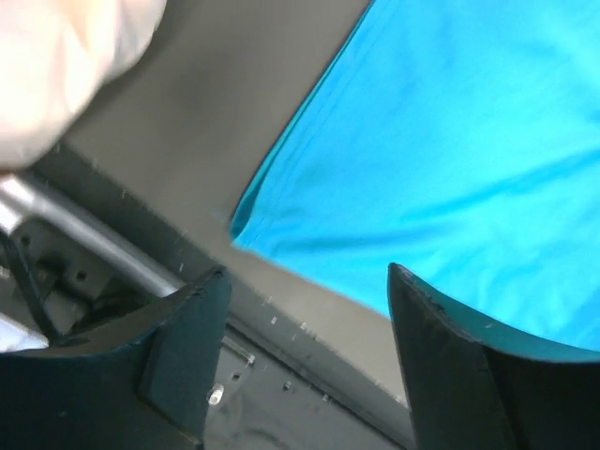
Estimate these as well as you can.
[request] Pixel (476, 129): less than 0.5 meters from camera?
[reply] yes
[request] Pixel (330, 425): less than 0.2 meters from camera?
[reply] no
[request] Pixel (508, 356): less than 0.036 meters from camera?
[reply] no
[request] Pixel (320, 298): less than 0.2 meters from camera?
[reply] no
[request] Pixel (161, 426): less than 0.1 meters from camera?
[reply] yes
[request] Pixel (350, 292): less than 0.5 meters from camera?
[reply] yes
